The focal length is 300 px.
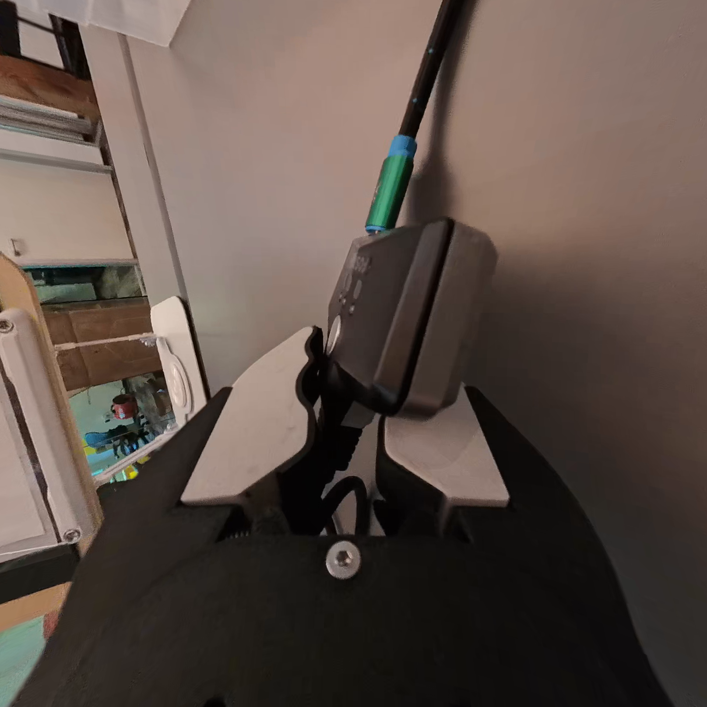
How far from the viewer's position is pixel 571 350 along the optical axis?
96 millimetres

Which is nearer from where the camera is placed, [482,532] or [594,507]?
[482,532]

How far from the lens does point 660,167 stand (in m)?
0.07

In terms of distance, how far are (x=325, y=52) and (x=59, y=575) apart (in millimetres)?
455

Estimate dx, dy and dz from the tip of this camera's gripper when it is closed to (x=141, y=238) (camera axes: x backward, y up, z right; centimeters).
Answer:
(-26.5, 15.1, -29.2)

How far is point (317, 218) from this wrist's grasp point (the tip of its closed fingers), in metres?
0.07

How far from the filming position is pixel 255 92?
17.7 cm

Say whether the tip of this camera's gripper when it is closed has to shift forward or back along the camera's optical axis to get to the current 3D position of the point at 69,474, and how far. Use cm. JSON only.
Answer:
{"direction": "forward", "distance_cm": 12.3}

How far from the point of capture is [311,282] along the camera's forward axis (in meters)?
0.18

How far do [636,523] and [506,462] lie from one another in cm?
6.4

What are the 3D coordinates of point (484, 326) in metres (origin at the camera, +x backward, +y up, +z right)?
(-0.114, 0.010, 0.050)

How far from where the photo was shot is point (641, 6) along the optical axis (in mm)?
72

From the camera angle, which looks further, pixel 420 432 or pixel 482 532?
pixel 420 432

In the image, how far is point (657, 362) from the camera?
0.08 meters

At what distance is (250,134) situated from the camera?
0.620 ft

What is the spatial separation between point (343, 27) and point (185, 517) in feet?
0.62

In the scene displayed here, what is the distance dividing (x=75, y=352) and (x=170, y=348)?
2315 mm

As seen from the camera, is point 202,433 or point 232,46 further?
point 232,46

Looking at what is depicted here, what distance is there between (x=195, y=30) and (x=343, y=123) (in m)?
0.17

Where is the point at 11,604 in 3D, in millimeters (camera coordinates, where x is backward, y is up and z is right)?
(-266, -225, -306)

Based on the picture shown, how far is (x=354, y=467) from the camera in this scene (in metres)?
0.19

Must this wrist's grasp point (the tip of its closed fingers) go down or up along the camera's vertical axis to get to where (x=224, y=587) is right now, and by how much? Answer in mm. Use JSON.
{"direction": "down", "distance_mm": 44}

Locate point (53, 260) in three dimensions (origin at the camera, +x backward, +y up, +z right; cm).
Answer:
(-285.8, 89.9, -288.9)

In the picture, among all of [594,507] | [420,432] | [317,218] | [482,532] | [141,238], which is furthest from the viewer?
[141,238]

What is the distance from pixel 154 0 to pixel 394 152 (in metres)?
0.24

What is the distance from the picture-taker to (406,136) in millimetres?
104

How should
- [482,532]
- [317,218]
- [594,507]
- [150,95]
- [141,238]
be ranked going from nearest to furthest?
[482,532]
[594,507]
[317,218]
[150,95]
[141,238]
